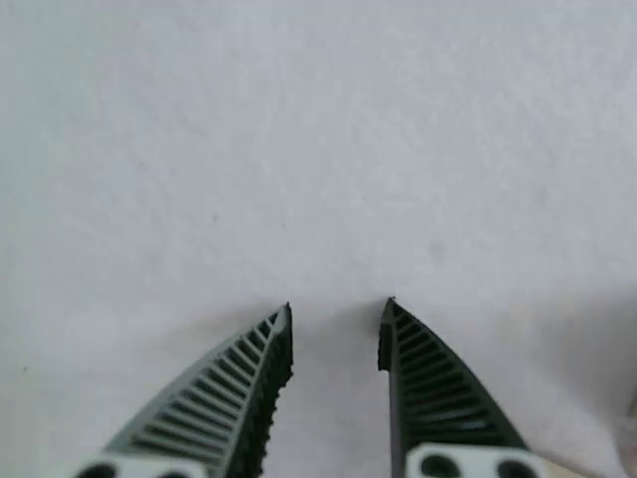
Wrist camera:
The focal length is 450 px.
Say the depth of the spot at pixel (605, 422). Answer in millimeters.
About 128 millimeters.
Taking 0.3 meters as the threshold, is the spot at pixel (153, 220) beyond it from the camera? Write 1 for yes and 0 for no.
0
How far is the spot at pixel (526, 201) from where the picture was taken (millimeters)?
About 119 millimeters.
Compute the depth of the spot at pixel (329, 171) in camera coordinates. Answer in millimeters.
About 119 millimeters.
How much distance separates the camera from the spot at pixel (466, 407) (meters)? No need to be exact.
About 0.08 meters.
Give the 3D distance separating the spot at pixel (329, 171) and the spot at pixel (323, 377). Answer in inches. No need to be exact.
About 2 inches.
